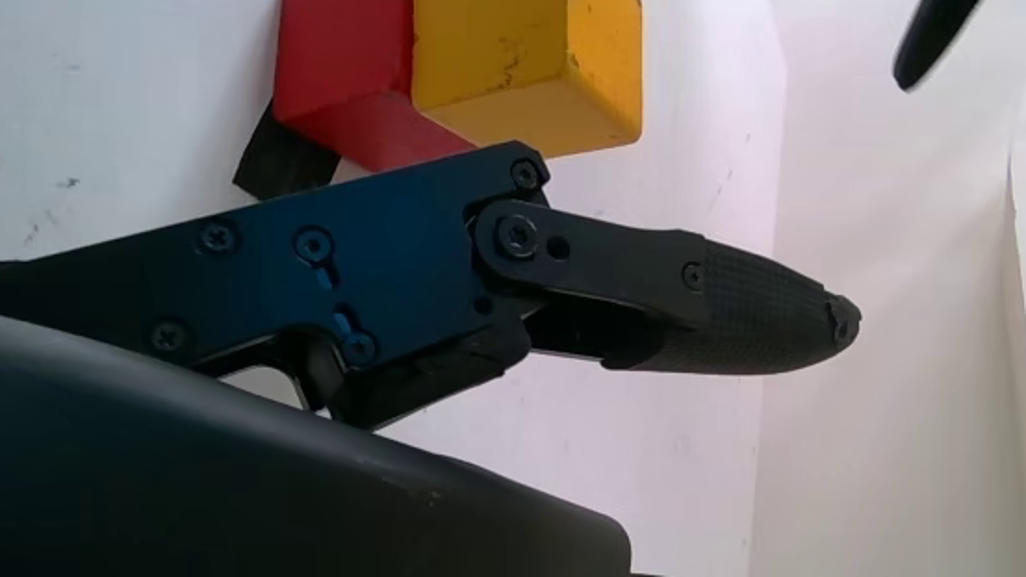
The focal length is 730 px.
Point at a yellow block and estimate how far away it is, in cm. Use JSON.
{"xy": [527, 10], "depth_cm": 17.6}
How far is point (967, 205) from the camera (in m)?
0.740
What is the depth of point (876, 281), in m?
0.750
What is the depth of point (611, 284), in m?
0.100
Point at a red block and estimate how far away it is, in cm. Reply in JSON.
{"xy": [346, 26], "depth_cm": 19.7}
